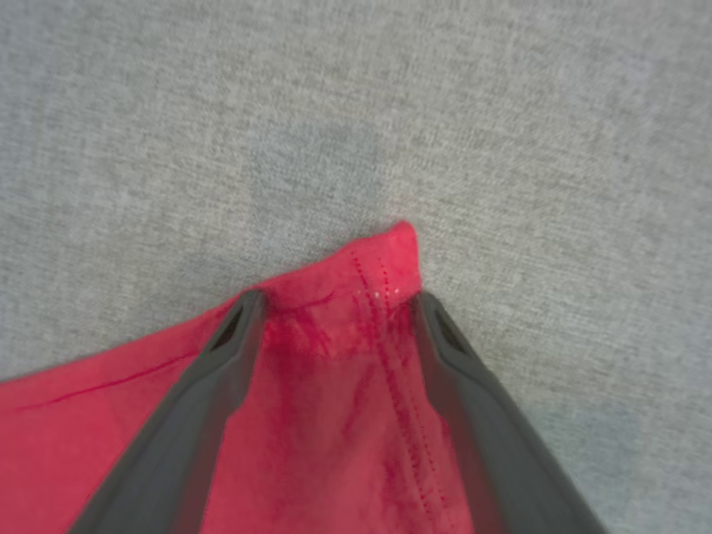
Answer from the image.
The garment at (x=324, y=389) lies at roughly 3.9 in from the camera.
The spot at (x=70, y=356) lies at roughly 3.8 in from the camera.
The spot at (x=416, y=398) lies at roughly 4.0 in from the camera.
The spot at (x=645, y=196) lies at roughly 3.9 in from the camera.
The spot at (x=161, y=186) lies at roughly 3.5 in from the camera.
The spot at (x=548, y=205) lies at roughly 3.8 in from the camera.
